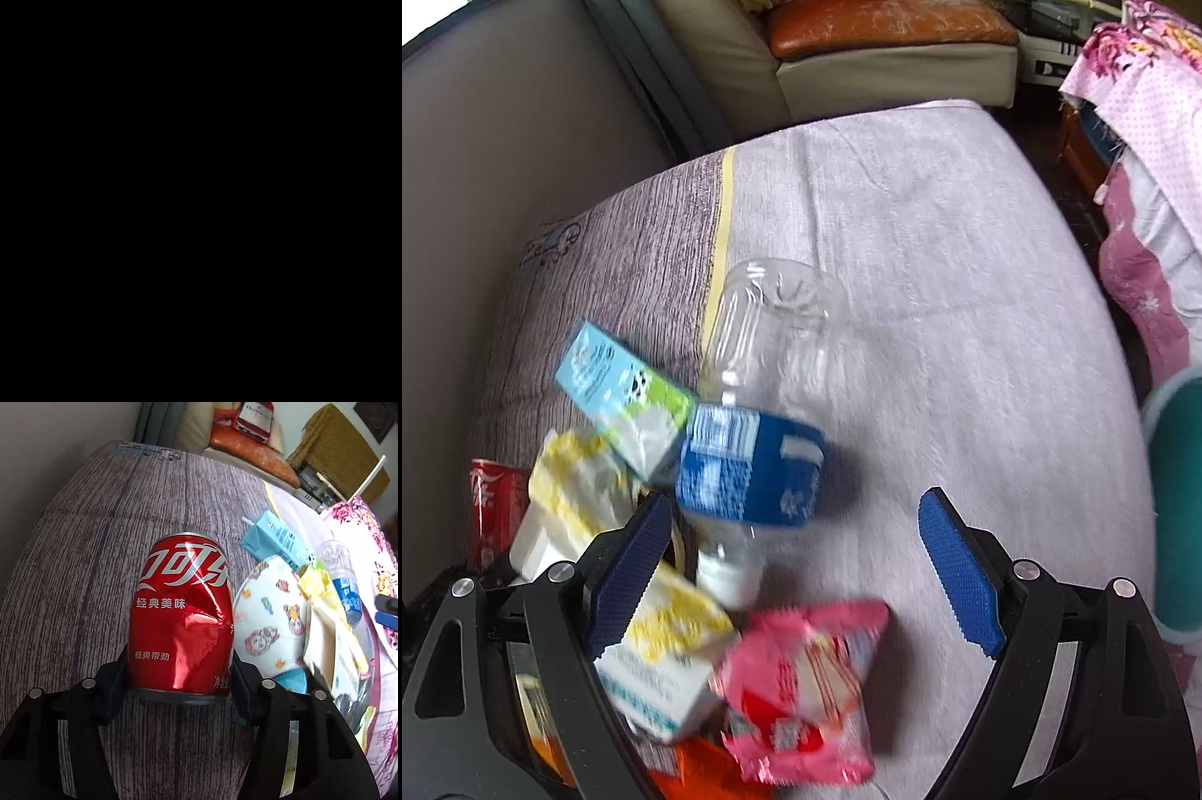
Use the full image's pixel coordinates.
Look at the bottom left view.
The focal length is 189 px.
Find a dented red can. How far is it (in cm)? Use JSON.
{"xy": [181, 616], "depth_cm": 8.7}
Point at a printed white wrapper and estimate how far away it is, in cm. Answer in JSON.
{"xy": [270, 622], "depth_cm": 13.1}
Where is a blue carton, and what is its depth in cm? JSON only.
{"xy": [278, 540], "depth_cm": 17.1}
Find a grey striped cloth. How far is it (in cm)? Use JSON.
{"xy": [60, 592], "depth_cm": 13.1}
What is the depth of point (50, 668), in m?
0.108
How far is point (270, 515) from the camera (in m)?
0.186
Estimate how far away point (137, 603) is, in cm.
9.3
